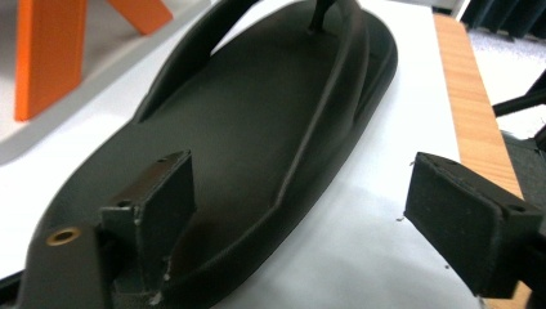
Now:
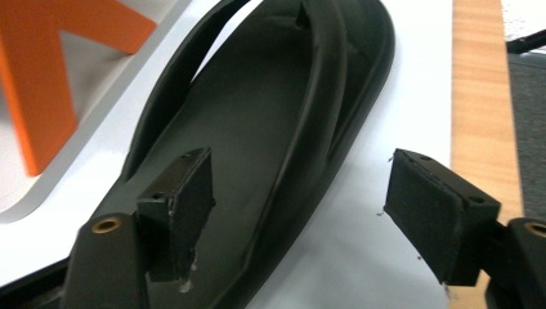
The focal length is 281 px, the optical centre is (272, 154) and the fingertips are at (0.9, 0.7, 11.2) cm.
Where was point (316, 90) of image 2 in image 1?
[345, 61]
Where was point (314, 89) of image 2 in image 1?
[344, 60]
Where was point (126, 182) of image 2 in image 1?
[139, 123]
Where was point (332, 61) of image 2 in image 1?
[359, 41]
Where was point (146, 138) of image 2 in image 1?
[163, 88]
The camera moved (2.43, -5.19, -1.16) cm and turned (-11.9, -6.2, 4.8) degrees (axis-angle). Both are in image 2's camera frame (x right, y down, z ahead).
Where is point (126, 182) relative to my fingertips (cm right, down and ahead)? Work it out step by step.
Same point in image 1: (139, 123)
Lens distortion: small
Corrected for the turn = (139, 123) rotated by (11.9, 6.2, -4.8) degrees = (166, 75)
Disparity in y = 75 − 182 = -107 px
Pixels from centre = 75 − 154 = -79 px
Depth = (focal length × move down − pixels from centre × move ahead) / disparity = (281 × (-5.19) − (-79) × (-1.16)) / (-107) = (-1458.39 − 91.64) / (-107) = -1550.03 / (-107) = 14.5 cm
Right of the camera = (x − centre x) × depth / focal length = (126 − 272) × 14.5 / 281 = -7.5 cm
Down from the camera = (y − centre y) × depth / focal length = (182 − 154) × 14.5 / 281 = 1.4 cm
Offset = (right, down, depth) − fingertips = (-7.5, 1.4, 14.5) − (0.9, 0.7, 11.2) = (-8.4, 0.7, 3.3) cm
Would the fingertips close on that exact spot? no
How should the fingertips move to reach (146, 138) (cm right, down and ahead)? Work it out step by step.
Same point in image 1: (163, 88)
Lens distortion: small
Corrected for the turn = (163, 88) rotated by (11.9, 6.2, -4.8) degrees = (183, 35)
Disparity in y = 35 − 138 = -103 px
Pixels from centre = 35 − 154 = -119 px
Depth = (focal length × move down − pixels from centre × move ahead) / disparity = (281 × (-5.19) − (-119) × (-1.16)) / (-103) = (-1458.39 − 138.04) / (-103) = -1596.43 / (-103) = 15.5 cm
Right of the camera = (x − centre x) × depth / focal length = (146 − 272) × 15.5 / 281 = -7.0 cm
Down from the camera = (y − centre y) × depth / focal length = (138 − 154) × 15.5 / 281 = -0.9 cm
Offset = (right, down, depth) − fingertips = (-7.0, -0.9, 15.5) − (0.9, 0.7, 11.2) = (-7.9, -1.6, 4.3) cm
Would the fingertips close on that exact spot? no
